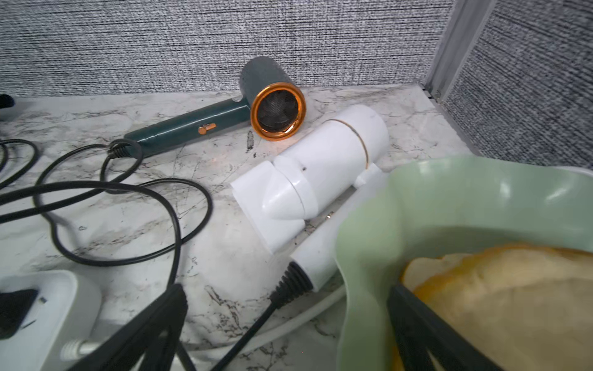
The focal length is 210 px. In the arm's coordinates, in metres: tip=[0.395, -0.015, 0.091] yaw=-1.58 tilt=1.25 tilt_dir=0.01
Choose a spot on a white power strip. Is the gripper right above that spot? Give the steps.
White power strip: at (58, 321)
Where the gripper would land: (294, 337)
Gap right in the picture ~ -0.157 m
Gap up in the picture ~ 0.003 m
Picture right, in the arm's axes = (cos(yaw), sin(yaw)) = (cos(-1.58), sin(-1.58)) = (-0.009, -1.000)
Picture up, in the arm's axes = (-sin(yaw), cos(yaw)) = (1.000, -0.009)
Move = gap right * picture right + gap up * picture up = -0.157 * (-0.009, -1.000) + 0.003 * (1.000, -0.009) = (0.004, 0.157) m
New position = tip + move = (0.395, -0.015) + (0.004, 0.157) = (0.399, 0.142) m
Distance to move = sqrt(0.004**2 + 0.157**2) = 0.157 m
Lined up (within 0.02 m)? 0.157 >= 0.02, so no
